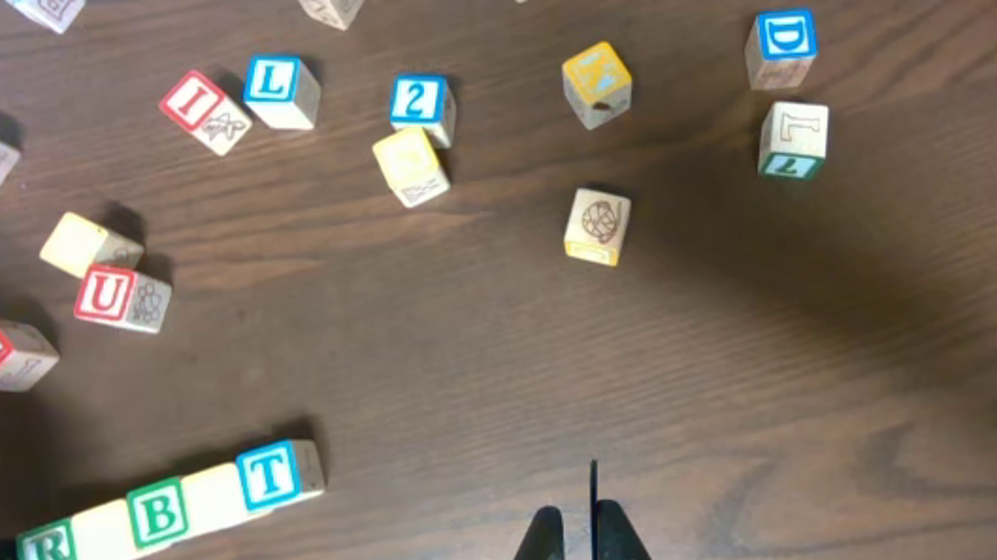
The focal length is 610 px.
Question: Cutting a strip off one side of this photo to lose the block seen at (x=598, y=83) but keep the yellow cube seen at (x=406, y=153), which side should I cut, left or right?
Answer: Right.

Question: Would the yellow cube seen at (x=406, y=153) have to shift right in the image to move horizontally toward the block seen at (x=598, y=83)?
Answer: Yes.

